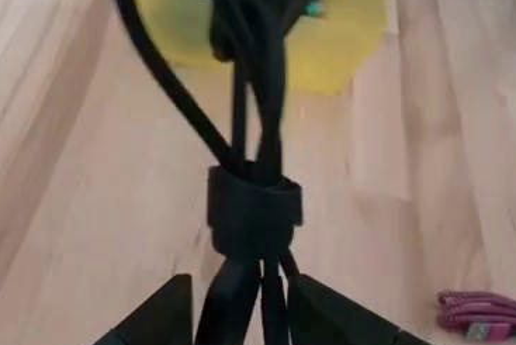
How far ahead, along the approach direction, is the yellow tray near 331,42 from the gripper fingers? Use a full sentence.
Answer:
Depth-wise, along the approach, the yellow tray near 331,42 lies in front of the fingers by 25.1 cm.
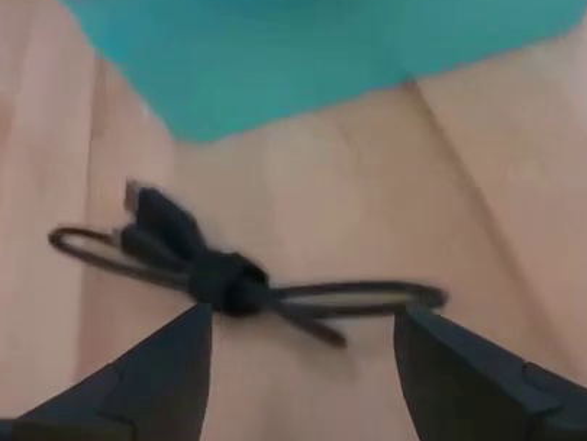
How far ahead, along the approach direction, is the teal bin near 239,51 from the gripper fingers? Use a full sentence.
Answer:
Depth-wise, along the approach, the teal bin near 239,51 lies in front of the fingers by 7.3 cm.
